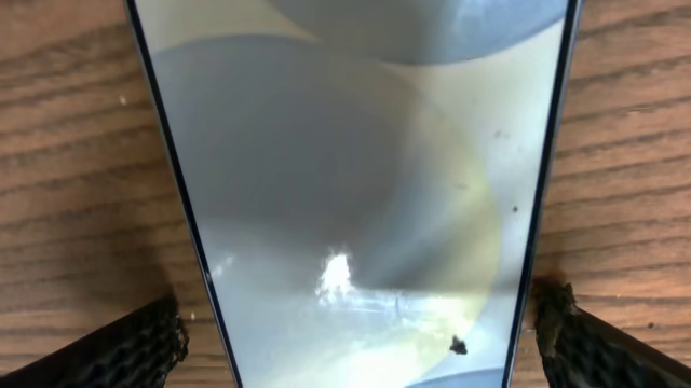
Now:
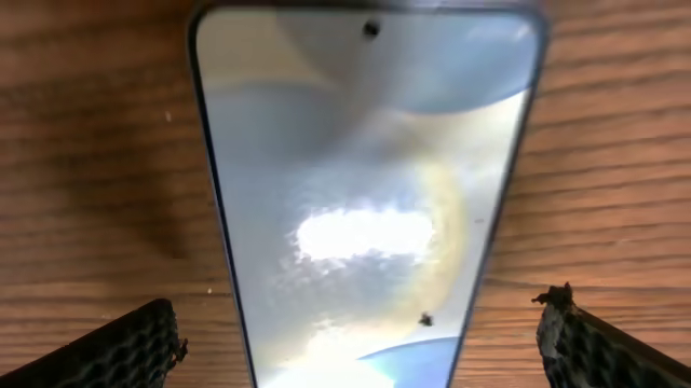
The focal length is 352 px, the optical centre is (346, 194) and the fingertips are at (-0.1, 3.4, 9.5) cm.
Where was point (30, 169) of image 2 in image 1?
out of view
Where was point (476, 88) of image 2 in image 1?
[497, 23]
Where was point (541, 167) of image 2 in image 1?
[594, 138]
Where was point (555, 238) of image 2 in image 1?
[621, 234]
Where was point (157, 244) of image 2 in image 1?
[124, 259]
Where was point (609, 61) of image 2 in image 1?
out of view
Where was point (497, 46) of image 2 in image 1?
out of view
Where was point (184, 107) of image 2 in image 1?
[138, 84]
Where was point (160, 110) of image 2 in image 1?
[113, 92]
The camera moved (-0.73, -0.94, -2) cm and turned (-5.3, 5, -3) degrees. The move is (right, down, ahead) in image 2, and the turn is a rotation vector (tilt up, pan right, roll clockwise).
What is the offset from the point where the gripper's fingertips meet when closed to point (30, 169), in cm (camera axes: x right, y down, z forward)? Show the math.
In image 1: out of view, so can't triangulate
Depth ≈ 8.9 cm
Right of the camera = (x - centre x) * depth / focal length = (30 - 346) * 8.9 / 352 = -8.0 cm
Down from the camera = (y - centre y) * depth / focal length = (169 - 194) * 8.9 / 352 = -0.6 cm
From the fingertips = (right, down, depth) - fingertips = (-8.0, -0.6, 8.9) - (-0.1, 3.4, 9.5) = (-7.9, -4.0, -0.6) cm
Would the fingertips close on that exact spot? no
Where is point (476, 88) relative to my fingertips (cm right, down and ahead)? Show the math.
In image 1: (497, 23)
Lens distortion: small
Corrected for the turn = (497, 23) rotated by (5.3, -5, 3) degrees = (478, -5)
Shift in y = -5 - 88 = -93 px
Pixels from centre = -5 - 194 = -199 px
Depth = (focal length * move down - pixels from centre * move ahead) / shift = (352 * (-0.94) - (-199) * (-2)) / (-93) = (-330.88 - 398) / (-93) = -728.88 / (-93) = 7.8 cm
Right of the camera = (x - centre x) * depth / focal length = (476 - 346) * 7.8 / 352 = 2.9 cm
Down from the camera = (y - centre y) * depth / focal length = (88 - 194) * 7.8 / 352 = -2.3 cm
From the fingertips = (right, down, depth) - fingertips = (2.9, -2.3, 7.8) - (-0.1, 3.4, 9.5) = (3.0, -5.7, -1.7) cm
Would the fingertips close on that exact spot? no
